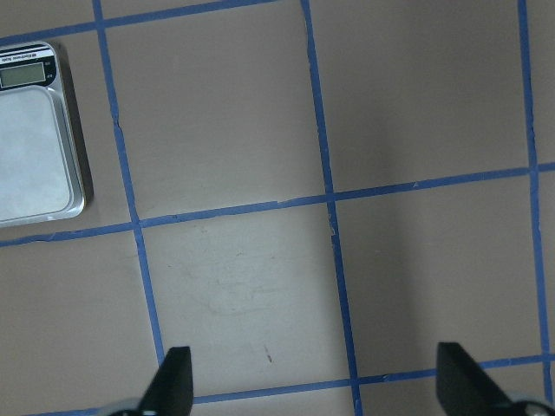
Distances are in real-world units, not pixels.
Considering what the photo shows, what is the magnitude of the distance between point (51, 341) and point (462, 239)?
0.54 meters

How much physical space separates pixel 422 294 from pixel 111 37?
1.594ft

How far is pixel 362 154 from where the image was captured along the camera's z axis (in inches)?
18.89

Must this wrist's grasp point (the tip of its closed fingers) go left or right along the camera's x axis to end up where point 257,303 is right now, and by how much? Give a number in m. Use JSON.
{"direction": "left", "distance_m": 0.041}

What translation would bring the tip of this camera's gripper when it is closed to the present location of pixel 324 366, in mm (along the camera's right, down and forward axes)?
(45, 142, 351)

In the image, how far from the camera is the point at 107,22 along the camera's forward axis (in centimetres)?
47.2

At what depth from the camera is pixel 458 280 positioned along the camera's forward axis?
49.3 cm

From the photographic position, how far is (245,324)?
1.670 feet

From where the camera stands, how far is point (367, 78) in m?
0.47

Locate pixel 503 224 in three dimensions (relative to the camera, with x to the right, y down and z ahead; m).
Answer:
(0.269, 0.018, 0.483)

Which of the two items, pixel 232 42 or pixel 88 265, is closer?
pixel 232 42

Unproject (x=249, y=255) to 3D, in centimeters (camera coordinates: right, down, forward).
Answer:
(-3.8, 5.7, 49.9)

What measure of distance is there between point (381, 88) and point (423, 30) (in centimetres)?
8.0

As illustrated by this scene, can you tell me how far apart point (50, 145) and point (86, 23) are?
0.15 metres

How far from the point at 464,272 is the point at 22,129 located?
0.54 m

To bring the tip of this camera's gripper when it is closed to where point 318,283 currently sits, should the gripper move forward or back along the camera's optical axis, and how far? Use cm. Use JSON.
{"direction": "forward", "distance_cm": 33.9}

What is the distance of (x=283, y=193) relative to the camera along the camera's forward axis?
488mm

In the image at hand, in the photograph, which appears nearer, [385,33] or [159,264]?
[385,33]

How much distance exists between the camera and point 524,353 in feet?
1.64

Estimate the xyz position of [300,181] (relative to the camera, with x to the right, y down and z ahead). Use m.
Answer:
(0.025, -0.034, 0.486)

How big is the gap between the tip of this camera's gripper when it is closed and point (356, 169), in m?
0.35

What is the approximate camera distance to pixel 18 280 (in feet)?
1.68

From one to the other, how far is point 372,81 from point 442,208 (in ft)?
0.57

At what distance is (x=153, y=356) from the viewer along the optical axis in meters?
0.52
